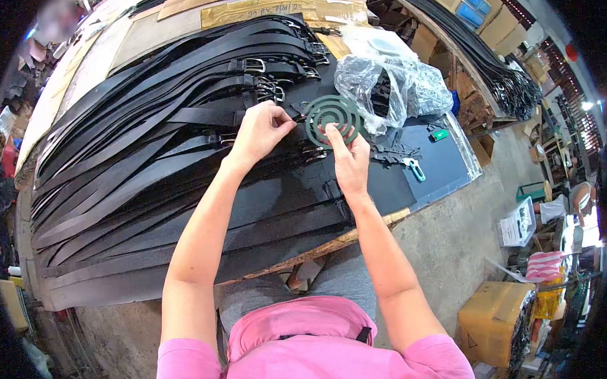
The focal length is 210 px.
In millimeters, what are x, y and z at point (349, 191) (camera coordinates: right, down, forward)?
(71, 3, 309)

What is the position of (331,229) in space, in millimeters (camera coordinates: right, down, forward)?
(53, 77, 386)

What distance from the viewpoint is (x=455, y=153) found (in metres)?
0.48

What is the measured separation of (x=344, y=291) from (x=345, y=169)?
0.30m

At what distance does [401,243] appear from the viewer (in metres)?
1.19

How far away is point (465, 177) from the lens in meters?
0.47

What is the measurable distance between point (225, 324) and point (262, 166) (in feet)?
1.22

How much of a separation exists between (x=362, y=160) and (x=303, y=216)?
15.7cm

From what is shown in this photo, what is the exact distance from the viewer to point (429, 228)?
4.117ft

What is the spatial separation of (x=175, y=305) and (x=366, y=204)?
0.32 m

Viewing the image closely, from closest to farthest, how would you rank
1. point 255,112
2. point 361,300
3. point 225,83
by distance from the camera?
point 255,112
point 225,83
point 361,300

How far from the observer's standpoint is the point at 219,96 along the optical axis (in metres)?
0.37

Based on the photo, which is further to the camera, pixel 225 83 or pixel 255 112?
pixel 225 83

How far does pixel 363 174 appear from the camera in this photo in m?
0.30

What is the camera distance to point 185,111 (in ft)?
1.18

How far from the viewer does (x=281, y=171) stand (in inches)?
15.79

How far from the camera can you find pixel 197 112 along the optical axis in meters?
0.36

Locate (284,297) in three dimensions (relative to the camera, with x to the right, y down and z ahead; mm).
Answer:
(-42, 245, 421)

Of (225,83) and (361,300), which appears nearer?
(225,83)

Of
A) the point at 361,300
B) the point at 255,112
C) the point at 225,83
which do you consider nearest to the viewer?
the point at 255,112

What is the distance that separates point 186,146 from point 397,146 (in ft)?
1.58

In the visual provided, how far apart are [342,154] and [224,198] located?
177mm
